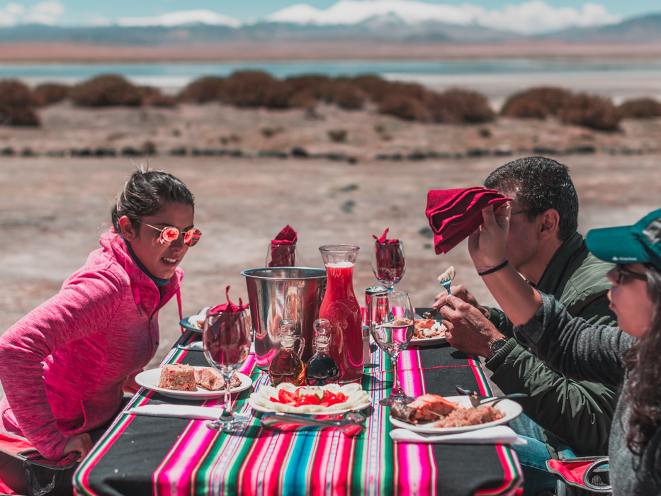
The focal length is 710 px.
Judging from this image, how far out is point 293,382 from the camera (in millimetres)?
2143

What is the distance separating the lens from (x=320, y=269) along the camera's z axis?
231 centimetres

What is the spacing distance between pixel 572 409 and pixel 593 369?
263 millimetres

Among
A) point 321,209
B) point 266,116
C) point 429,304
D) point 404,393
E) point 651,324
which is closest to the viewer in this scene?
point 651,324

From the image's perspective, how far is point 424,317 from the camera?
299cm

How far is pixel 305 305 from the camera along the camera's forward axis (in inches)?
87.4

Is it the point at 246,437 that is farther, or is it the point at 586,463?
the point at 586,463

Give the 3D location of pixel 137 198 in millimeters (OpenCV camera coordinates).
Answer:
(-680, -174, 2519)

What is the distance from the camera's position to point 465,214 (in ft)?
6.83

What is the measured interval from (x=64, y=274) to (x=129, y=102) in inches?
995

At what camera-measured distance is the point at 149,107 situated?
3096cm

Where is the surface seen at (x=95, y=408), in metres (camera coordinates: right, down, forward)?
(-0.85, 0.58, 2.59)

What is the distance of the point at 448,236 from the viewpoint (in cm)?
208

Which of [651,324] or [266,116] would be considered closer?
[651,324]

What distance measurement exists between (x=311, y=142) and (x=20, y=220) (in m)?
12.4

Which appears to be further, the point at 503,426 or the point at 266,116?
the point at 266,116

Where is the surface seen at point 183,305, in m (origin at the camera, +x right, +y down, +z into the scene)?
(-1.34, 0.53, 6.52)

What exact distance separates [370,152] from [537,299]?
701 inches

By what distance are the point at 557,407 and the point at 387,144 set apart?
19.6 meters

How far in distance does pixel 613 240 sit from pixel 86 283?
161 cm

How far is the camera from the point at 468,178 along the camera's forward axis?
14.5m

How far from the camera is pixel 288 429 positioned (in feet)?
6.04

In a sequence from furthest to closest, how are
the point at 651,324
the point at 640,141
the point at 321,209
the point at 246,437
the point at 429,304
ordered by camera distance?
1. the point at 640,141
2. the point at 321,209
3. the point at 429,304
4. the point at 246,437
5. the point at 651,324
